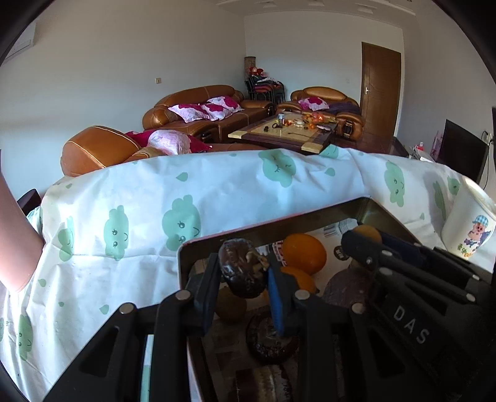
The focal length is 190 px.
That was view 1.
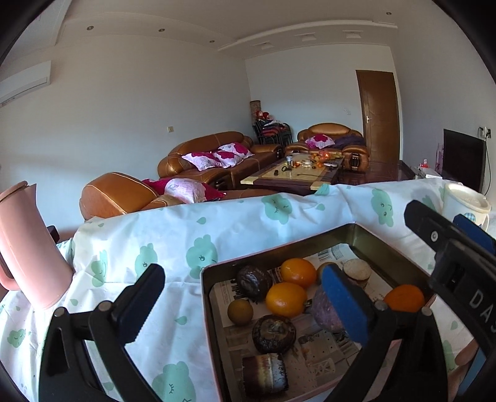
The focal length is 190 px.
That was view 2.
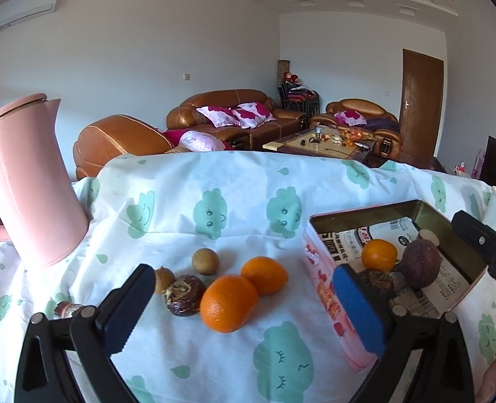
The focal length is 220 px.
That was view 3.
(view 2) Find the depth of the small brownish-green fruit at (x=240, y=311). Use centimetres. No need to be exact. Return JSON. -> {"result_cm": 16}
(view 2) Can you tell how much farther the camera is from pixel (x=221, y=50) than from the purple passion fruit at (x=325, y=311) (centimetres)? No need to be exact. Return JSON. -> {"result_cm": 282}
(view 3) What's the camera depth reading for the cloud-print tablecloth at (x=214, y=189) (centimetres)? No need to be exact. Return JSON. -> {"result_cm": 27}
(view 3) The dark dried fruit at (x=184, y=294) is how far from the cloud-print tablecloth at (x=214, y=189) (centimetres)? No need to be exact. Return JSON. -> {"result_cm": 15}
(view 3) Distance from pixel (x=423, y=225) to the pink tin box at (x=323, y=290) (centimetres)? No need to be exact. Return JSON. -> {"result_cm": 21}
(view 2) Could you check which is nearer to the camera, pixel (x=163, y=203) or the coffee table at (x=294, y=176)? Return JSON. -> {"result": "pixel (x=163, y=203)"}
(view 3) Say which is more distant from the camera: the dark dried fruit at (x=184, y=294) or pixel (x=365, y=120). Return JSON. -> {"result": "pixel (x=365, y=120)"}
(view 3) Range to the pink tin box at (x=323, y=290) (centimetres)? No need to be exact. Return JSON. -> {"result_cm": 16}
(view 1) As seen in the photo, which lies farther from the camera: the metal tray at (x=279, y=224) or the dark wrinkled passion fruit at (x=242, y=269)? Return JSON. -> {"result": "metal tray"}
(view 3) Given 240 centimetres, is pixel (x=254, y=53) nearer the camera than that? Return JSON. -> {"result": false}
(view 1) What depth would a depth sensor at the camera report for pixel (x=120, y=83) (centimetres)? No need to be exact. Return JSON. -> {"result_cm": 156}
